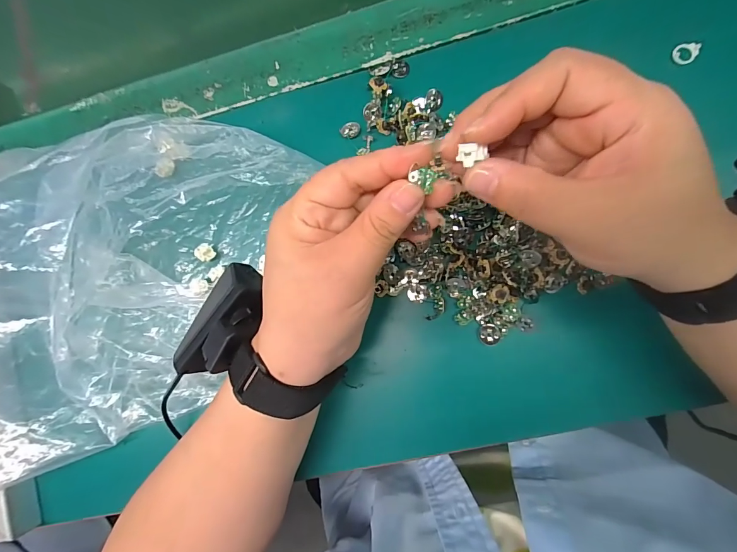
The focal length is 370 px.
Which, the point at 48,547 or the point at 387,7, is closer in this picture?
the point at 387,7

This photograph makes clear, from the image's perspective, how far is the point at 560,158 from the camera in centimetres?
16.9

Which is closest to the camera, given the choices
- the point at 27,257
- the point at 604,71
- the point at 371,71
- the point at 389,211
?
the point at 604,71

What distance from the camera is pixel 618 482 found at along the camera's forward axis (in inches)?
10.00

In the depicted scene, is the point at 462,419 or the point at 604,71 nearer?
the point at 604,71

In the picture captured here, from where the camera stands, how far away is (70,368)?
0.267 metres

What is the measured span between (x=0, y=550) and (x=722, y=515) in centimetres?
71.2

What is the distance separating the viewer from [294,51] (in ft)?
0.996

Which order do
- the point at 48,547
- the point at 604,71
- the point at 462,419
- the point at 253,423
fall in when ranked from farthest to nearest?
the point at 48,547
the point at 462,419
the point at 253,423
the point at 604,71

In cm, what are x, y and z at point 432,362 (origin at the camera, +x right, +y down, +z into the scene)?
(6.0, 8.1, 34.2)

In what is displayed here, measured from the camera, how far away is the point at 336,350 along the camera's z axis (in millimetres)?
185

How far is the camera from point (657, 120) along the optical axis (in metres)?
0.130

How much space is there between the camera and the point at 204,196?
1.013ft

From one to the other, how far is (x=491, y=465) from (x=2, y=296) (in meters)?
0.449

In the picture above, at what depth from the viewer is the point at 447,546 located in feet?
0.695

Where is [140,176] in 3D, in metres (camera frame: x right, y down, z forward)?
(-0.146, -0.064, 0.234)

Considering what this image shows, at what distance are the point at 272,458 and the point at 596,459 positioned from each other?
0.238m

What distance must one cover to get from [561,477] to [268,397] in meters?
0.228

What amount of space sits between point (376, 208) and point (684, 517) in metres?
0.253

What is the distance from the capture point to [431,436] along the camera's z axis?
34.0 cm

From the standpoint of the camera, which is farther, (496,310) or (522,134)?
(496,310)

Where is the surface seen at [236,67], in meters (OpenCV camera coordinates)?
(-0.111, -0.176, 0.308)

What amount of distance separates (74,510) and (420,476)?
0.310m
